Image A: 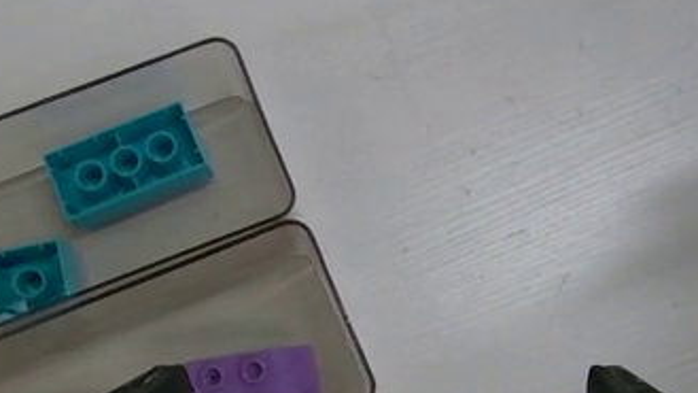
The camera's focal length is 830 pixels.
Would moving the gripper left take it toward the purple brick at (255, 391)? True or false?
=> true
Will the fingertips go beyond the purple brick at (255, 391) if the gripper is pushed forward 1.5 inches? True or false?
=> false
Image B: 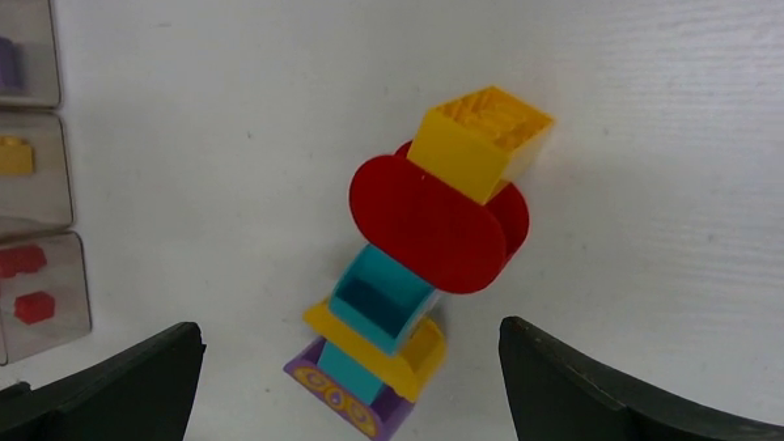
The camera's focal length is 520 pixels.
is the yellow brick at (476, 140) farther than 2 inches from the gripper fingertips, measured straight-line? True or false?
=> true
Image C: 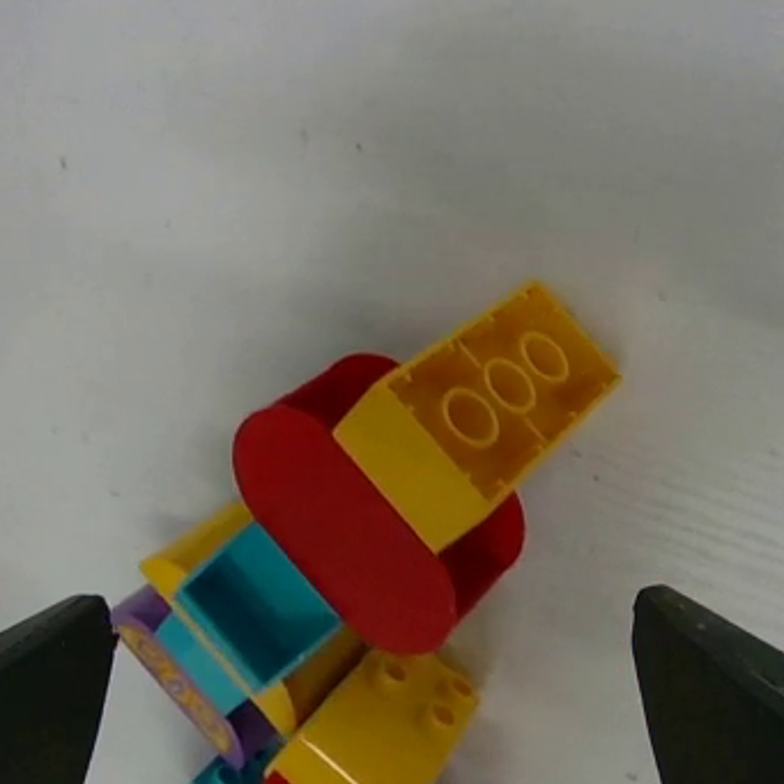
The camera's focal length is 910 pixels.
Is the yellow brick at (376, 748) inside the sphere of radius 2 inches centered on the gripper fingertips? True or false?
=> false
